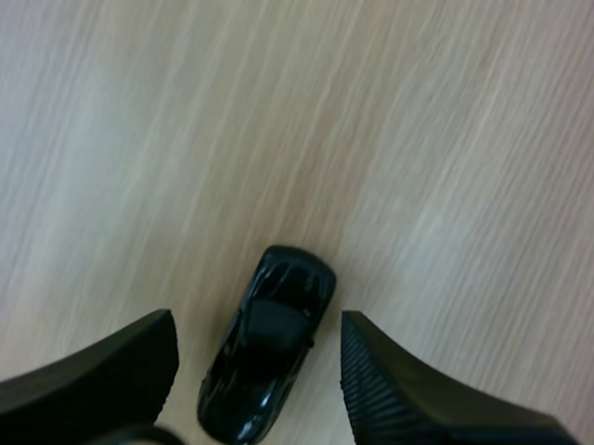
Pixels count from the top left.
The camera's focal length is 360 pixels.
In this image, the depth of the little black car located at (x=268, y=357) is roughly 11.8 cm.
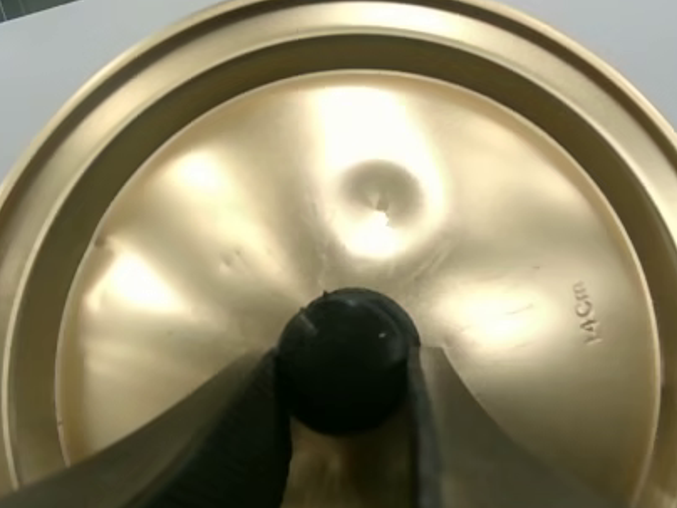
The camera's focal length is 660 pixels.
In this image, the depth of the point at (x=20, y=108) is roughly 42.6 cm.
